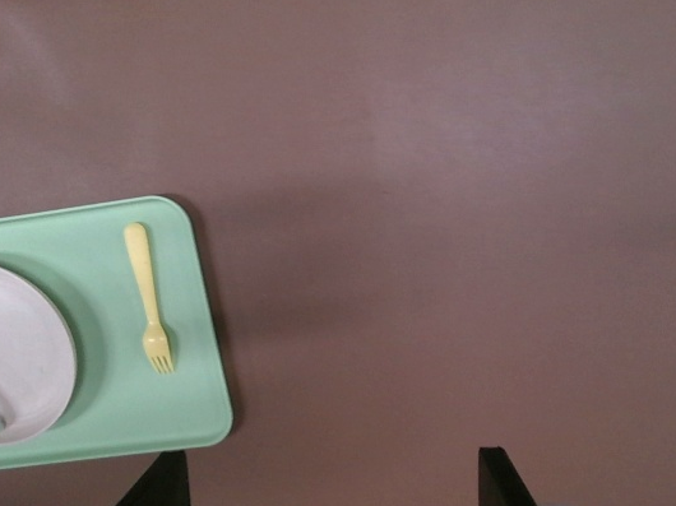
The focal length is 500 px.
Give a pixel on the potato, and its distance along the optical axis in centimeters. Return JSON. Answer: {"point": null, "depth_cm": null}
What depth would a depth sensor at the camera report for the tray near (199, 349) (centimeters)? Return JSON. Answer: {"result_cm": 51}
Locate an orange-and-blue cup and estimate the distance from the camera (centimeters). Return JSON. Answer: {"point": null, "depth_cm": null}
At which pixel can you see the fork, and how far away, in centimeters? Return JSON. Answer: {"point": [151, 298], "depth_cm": 50}
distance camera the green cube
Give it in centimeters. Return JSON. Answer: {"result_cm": null}
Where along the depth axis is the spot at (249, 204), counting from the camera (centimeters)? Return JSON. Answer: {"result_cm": 48}
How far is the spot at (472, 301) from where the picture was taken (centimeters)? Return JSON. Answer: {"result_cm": 48}
